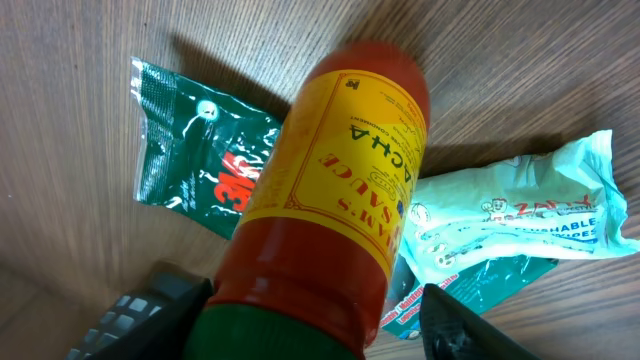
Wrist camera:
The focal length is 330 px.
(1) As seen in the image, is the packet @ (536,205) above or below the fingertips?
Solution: above
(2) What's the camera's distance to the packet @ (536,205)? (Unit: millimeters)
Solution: approx. 150 mm
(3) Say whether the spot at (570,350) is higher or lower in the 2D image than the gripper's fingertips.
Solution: lower
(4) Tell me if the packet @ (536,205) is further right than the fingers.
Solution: yes
